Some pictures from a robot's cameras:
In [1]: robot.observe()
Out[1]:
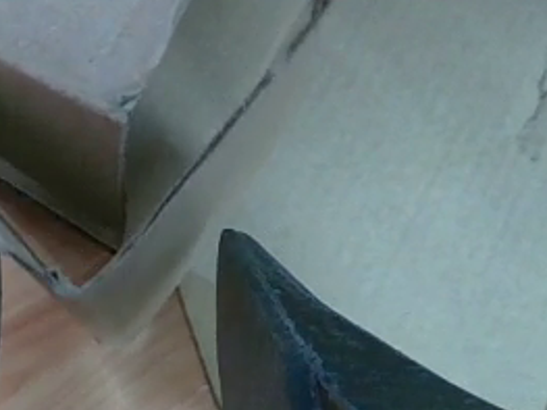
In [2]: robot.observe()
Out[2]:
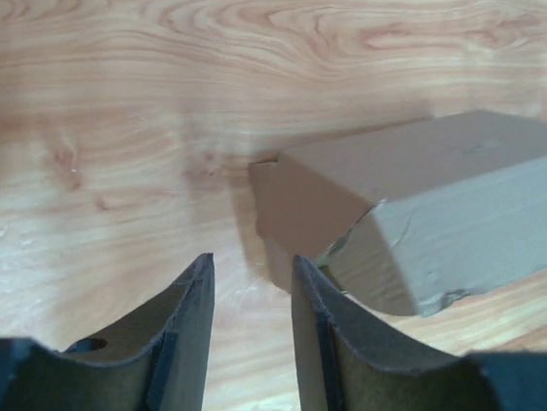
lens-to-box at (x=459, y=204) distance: 194 mm.
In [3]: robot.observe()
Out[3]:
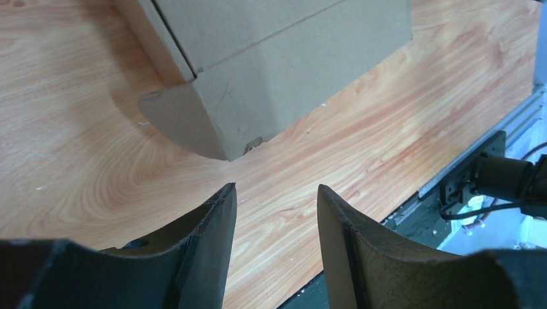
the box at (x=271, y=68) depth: 148 mm.
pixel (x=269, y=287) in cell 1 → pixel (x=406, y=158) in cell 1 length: 104 mm.
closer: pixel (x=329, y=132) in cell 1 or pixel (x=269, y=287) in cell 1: Pixel (x=269, y=287) in cell 1.
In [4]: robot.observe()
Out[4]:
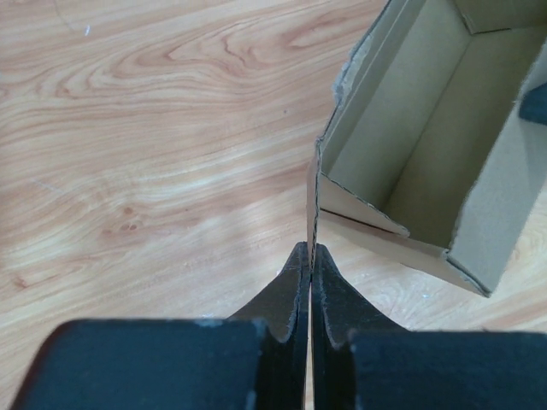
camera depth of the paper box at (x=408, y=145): 232 mm.
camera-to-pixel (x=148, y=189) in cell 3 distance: 177 mm.
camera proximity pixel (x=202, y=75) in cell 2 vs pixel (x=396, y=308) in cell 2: Pixel (x=396, y=308) in cell 2.
